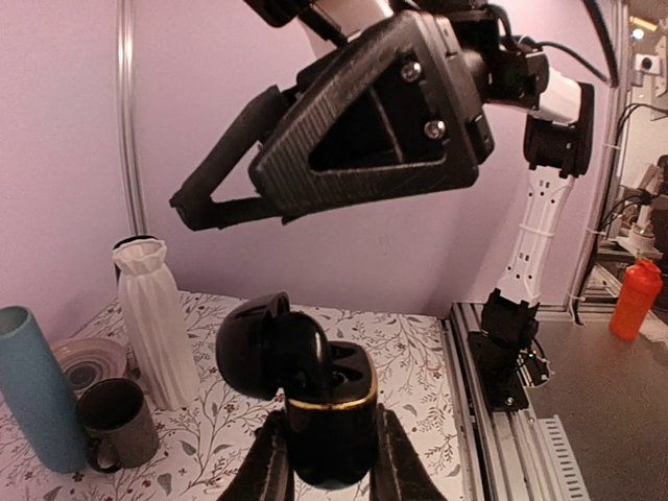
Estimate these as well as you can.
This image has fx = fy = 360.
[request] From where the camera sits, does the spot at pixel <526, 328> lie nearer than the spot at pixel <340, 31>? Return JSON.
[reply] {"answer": false}
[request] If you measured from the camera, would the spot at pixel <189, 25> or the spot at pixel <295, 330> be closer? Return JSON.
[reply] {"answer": "spot at pixel <295, 330>"}
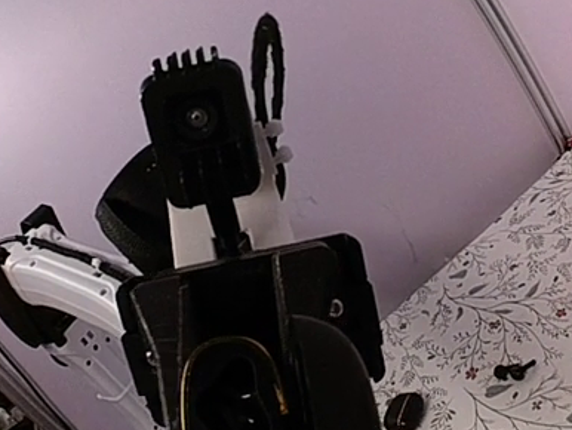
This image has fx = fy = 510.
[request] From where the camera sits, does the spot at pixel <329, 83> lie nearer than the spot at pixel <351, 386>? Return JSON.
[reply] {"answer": false}
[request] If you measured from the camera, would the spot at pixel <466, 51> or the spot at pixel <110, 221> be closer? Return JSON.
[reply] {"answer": "spot at pixel <110, 221>"}
